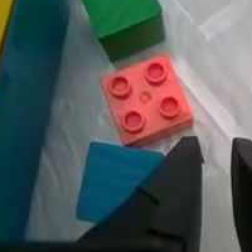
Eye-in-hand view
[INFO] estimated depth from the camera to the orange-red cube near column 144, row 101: 0.18 meters
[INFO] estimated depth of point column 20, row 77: 0.16 meters
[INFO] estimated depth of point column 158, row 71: 0.18 meters
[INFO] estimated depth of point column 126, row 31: 0.18 meters
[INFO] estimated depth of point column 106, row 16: 0.18 meters
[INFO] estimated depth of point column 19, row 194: 0.18 meters
